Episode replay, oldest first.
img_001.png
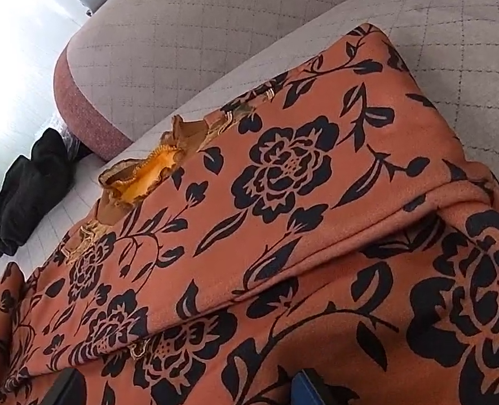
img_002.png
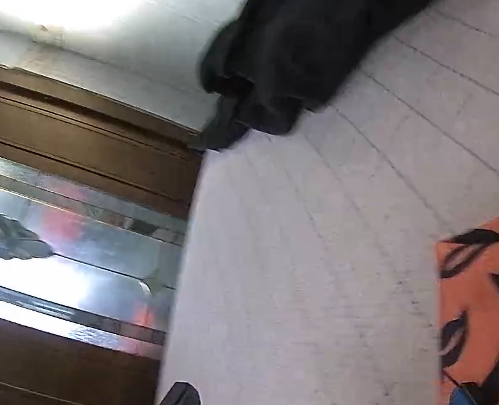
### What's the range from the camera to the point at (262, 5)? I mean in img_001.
42.5 centimetres from the camera.

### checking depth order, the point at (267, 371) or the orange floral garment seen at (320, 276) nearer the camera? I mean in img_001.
The point at (267, 371) is closest.

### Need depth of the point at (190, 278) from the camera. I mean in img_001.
19.3 centimetres from the camera.

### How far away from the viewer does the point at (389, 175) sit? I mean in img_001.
14.4 centimetres or so.

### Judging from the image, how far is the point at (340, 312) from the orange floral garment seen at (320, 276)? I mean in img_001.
Around 2.5 centimetres.

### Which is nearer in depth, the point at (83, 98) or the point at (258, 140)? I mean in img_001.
The point at (258, 140) is nearer the lens.

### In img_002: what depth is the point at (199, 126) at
104.5 centimetres, roughly.

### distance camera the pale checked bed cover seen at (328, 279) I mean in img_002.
Its depth is about 23.2 centimetres.

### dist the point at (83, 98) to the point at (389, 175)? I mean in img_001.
About 52.5 centimetres.

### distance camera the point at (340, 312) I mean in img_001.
It's 12.8 centimetres away.

